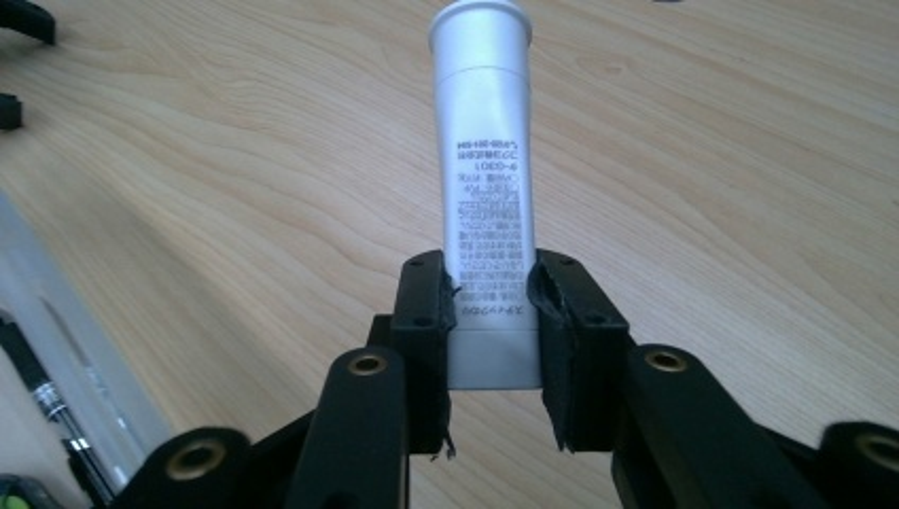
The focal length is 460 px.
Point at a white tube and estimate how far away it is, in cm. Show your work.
Pixel: (478, 28)
Opposite edges: (444, 195), (531, 193)
Span in pixels = √((531 − 444)² + (195 − 193)²) = 87 px
True span ≈ 1.9 cm
Depth = focal length × true span / span in pixels = 460 × 1.9 / 87 = 10.0 cm
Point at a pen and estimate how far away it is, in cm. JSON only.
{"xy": [85, 467], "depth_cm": 19.2}
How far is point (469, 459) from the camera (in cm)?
18.5
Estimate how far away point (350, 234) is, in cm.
23.7
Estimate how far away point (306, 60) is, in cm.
30.1
